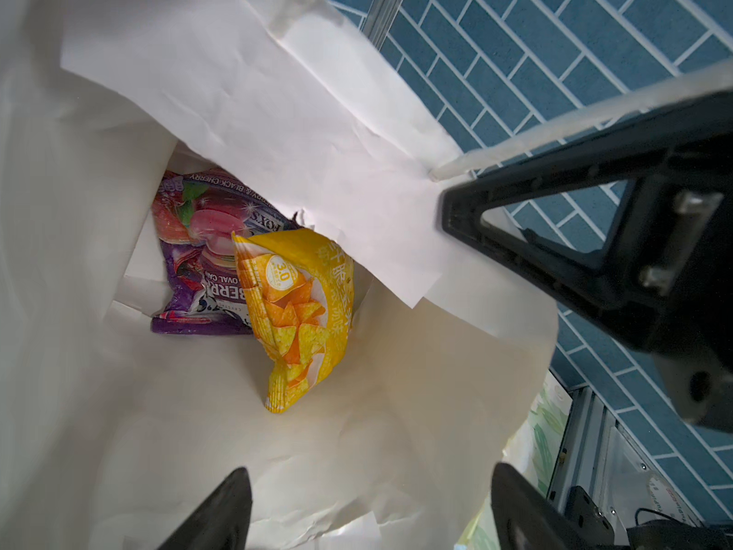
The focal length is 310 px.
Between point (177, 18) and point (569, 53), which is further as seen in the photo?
point (569, 53)

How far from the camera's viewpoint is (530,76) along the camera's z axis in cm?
49.1

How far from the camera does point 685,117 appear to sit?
0.078m

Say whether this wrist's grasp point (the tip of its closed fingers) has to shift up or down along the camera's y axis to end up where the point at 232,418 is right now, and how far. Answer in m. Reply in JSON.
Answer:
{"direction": "down", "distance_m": 0.049}

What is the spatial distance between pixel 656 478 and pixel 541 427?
0.184m

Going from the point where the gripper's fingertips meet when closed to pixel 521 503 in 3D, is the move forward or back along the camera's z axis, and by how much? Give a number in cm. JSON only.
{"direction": "back", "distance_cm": 2.0}

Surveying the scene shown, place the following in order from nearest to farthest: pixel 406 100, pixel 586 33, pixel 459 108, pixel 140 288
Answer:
pixel 406 100 < pixel 140 288 < pixel 586 33 < pixel 459 108

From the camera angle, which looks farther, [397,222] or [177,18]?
[397,222]

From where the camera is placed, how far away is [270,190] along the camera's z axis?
10.8cm

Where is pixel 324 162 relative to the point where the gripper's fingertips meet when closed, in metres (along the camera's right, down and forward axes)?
(-0.014, -0.092, 0.015)

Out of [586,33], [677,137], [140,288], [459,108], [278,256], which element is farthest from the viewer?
[459,108]

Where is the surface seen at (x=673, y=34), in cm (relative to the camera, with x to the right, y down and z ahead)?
(36.6, -26.6, 38.8)

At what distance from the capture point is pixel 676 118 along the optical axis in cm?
7.9

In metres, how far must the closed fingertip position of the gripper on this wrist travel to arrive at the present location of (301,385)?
0.159

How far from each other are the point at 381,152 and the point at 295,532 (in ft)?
0.750

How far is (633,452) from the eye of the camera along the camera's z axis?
518mm

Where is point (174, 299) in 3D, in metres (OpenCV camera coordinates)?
(-0.171, 0.021, 0.276)

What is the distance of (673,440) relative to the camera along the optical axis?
19.45 inches

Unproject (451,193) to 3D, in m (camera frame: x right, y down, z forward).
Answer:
(0.029, -0.025, 0.106)

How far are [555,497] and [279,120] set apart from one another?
0.506 metres

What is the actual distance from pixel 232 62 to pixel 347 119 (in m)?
0.034

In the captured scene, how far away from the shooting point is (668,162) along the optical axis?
0.255 ft

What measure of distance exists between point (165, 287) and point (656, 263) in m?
0.328

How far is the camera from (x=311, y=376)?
9.55 inches

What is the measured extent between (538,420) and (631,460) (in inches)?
8.85

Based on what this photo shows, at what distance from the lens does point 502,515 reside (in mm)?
79

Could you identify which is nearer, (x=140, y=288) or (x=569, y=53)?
(x=140, y=288)
